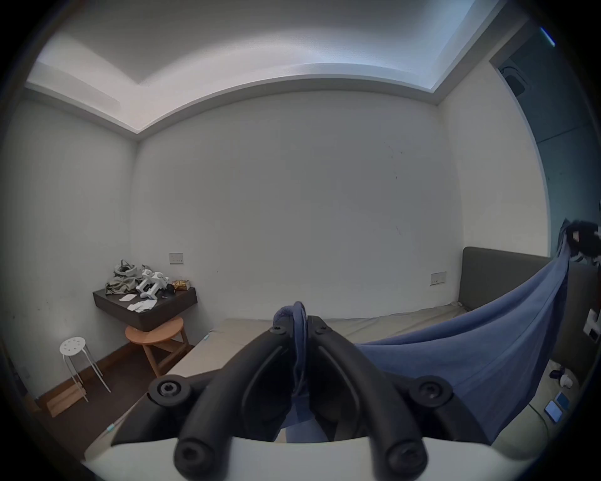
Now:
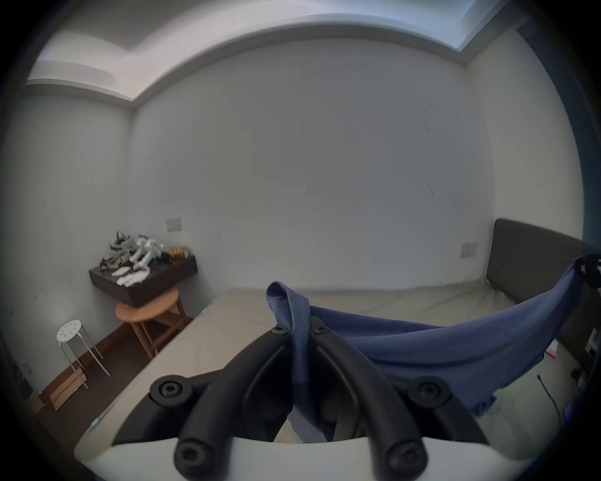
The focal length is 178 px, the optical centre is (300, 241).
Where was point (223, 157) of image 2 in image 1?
[222, 204]
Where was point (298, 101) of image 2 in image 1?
[286, 157]
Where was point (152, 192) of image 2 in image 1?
[156, 227]
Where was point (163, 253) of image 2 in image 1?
[168, 284]
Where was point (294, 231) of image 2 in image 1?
[283, 270]
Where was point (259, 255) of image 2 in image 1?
[253, 290]
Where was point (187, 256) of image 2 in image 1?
[188, 287]
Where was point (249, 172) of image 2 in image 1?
[245, 219]
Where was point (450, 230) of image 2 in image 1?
[420, 262]
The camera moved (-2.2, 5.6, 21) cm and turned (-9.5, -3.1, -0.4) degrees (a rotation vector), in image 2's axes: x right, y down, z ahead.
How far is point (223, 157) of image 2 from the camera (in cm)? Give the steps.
Match in image 1: (222, 204)
Lens distortion: too large to triangulate
Depth by eye ≈ 100.6 cm
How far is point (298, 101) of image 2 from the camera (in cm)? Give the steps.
Match in image 1: (286, 157)
Lens distortion: too large to triangulate
Depth by eye ≈ 87.1 cm
